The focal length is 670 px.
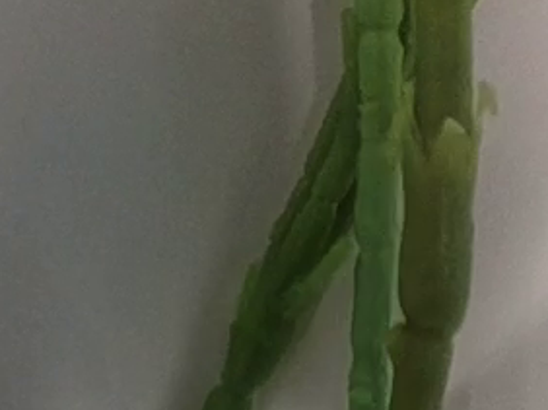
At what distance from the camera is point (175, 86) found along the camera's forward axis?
84 mm

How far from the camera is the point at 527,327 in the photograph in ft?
0.300

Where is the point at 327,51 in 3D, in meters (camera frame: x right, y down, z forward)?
(0.007, -0.020, 0.087)

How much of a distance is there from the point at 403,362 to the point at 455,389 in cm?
1.2

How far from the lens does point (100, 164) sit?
0.082m

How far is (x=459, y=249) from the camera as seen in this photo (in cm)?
8.3

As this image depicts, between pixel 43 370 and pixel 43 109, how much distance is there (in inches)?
1.32

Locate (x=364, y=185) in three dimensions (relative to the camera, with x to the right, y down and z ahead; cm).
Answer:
(1.1, -0.2, 8.1)

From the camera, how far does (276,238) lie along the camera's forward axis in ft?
0.273

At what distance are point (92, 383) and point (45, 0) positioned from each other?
0.050 m

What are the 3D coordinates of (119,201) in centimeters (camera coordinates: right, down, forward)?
(-1.9, -0.1, 8.2)

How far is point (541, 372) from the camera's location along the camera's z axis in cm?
9.2

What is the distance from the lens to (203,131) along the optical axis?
84 mm

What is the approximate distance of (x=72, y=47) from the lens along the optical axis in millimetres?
81

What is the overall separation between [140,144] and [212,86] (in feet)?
0.038

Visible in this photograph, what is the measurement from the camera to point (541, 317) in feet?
0.302
